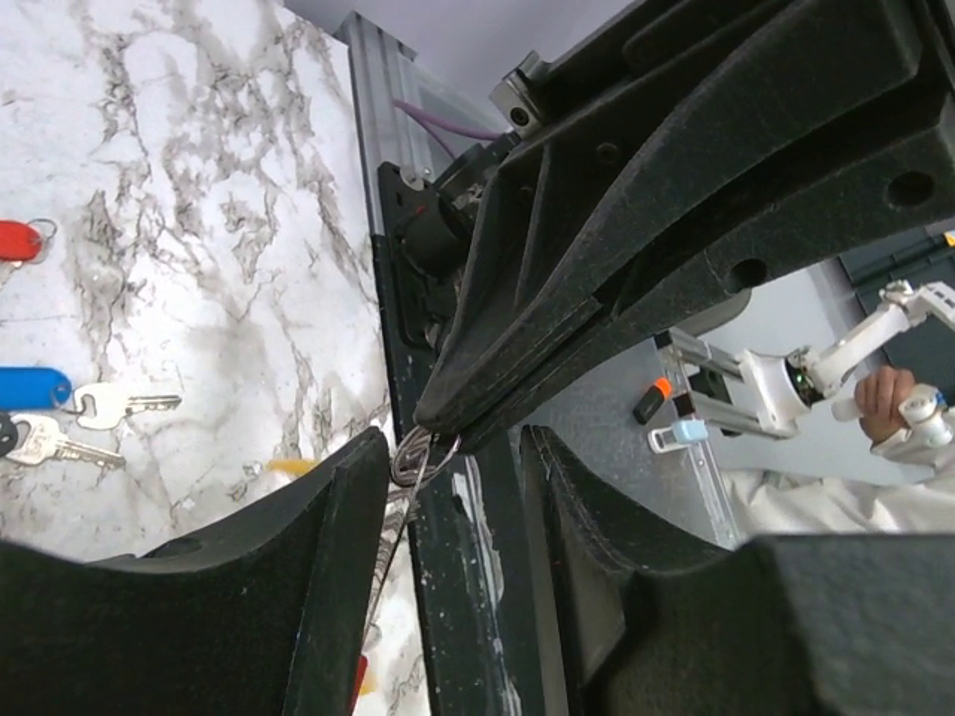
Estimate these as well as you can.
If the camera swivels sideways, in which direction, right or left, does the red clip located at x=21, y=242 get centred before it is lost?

Left

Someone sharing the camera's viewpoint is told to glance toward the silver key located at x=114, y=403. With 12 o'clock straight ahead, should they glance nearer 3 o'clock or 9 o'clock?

9 o'clock

